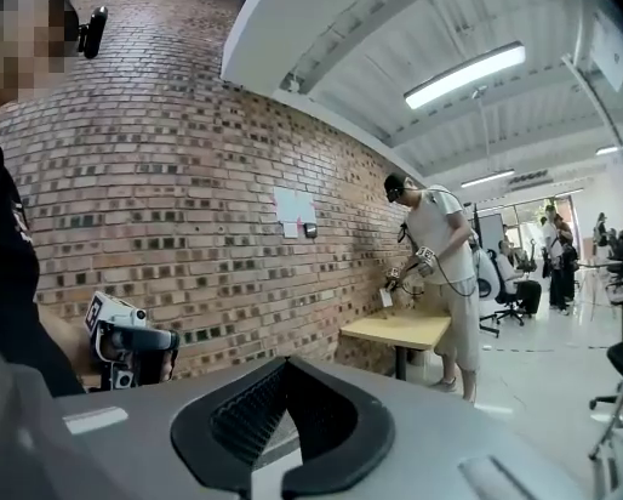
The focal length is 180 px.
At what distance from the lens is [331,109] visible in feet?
5.58

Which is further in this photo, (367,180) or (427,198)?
(367,180)

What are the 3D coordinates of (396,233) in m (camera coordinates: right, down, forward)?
(0.950, -0.190, 1.987)

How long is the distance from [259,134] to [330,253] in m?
0.91

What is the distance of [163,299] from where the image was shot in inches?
23.46

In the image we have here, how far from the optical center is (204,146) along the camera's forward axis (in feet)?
2.69

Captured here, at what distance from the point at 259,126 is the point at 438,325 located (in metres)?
1.65

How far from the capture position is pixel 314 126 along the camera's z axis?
142.8 centimetres

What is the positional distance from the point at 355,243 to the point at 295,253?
1.951ft

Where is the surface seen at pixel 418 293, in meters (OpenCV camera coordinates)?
(1.283, 0.485, 2.016)

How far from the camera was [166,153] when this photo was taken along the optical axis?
2.259 feet

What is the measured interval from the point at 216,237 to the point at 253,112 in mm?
920

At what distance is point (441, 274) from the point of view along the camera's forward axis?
1.11 meters

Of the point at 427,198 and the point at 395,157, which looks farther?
the point at 395,157

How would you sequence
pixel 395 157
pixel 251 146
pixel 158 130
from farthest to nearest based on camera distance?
pixel 395 157, pixel 251 146, pixel 158 130

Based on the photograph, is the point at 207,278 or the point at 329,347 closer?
the point at 207,278

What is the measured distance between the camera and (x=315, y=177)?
4.269 feet

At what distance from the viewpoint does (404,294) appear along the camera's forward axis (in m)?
1.89

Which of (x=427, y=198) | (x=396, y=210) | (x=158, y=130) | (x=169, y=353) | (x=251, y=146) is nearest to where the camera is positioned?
(x=169, y=353)

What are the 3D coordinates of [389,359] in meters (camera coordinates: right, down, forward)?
(0.801, 1.060, 1.582)

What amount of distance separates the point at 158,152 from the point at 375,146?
2.24 metres

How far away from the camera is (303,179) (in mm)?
1222

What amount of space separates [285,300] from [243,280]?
265 mm
